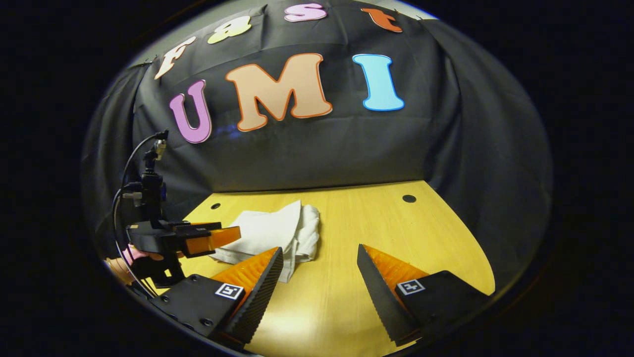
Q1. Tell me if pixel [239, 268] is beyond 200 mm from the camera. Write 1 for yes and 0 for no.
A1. 0

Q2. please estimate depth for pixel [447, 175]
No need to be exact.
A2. 554 mm

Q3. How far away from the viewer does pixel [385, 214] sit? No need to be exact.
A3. 486 mm

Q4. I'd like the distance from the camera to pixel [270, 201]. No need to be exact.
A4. 669 mm

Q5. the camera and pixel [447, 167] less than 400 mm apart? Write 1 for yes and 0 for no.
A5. 0

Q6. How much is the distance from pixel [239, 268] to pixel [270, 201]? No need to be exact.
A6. 591 mm

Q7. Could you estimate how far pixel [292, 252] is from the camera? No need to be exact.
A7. 351 mm

